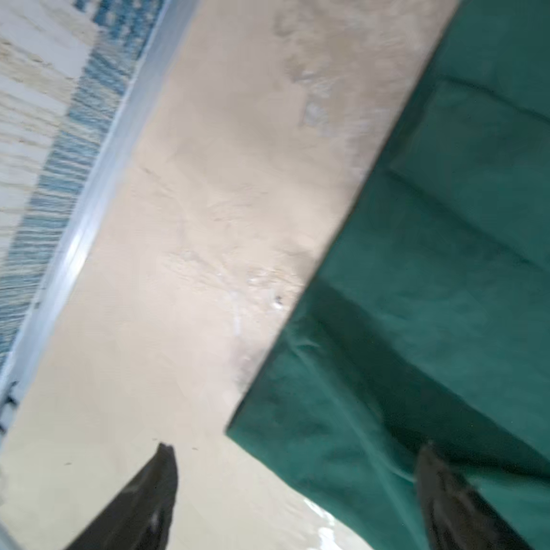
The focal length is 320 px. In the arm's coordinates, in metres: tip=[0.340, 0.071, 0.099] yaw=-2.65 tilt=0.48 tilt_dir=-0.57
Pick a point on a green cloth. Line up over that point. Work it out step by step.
Green cloth: at (531, 316)
Where the gripper would land: (330, 366)
Error right in the picture ≈ 0.093 m
Error up in the picture ≈ 0.030 m
Picture right, in the arm's axes = (cos(yaw), sin(yaw)) = (cos(-2.65), sin(-2.65)) = (-0.882, -0.472)
Picture up, in the arm's axes = (-sin(yaw), cos(yaw)) = (0.472, -0.882)
Move = error right × picture right + error up × picture up = 0.093 × (-0.882, -0.472) + 0.030 × (0.472, -0.882) = (-0.068, -0.070) m
New position = tip + move = (0.340, 0.071) + (-0.068, -0.070) = (0.272, 0.001) m
Length of the move = √((-0.068)² + (-0.070)²) = 0.098 m
Lined up to begin with (within 0.02 m)? 0.098 ≥ 0.02, so no
